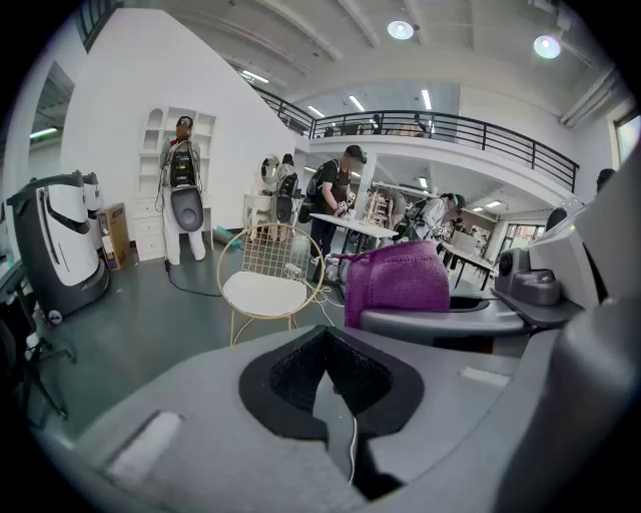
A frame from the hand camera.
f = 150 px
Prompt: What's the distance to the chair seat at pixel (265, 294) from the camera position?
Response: Roughly 700 millimetres

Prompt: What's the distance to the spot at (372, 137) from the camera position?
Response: Roughly 3320 millimetres

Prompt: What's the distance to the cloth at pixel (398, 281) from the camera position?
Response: Roughly 115 millimetres

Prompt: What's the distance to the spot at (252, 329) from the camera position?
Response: Roughly 957 millimetres

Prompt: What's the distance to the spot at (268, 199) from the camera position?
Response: Roughly 2396 millimetres

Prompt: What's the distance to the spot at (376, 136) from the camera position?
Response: Roughly 3252 millimetres

